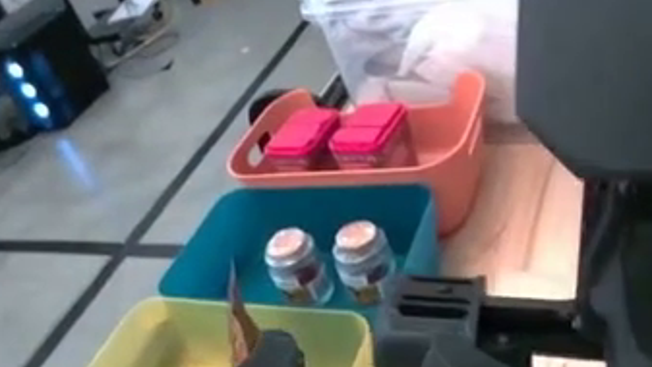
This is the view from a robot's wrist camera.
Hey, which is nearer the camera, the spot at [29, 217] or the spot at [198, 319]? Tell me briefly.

The spot at [198, 319] is closest.

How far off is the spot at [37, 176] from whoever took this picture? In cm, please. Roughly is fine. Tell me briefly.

Depth: 341 cm.

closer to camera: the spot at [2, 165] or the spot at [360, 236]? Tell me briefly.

The spot at [360, 236], I think.

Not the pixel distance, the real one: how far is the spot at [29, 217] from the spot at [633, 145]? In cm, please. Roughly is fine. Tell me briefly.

It's about 329 cm.

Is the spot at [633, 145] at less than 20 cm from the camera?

Yes.

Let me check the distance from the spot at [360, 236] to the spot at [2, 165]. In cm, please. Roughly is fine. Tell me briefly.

I'd say 384 cm.

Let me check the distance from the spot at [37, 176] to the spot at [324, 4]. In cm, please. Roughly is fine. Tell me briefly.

I get 321 cm.

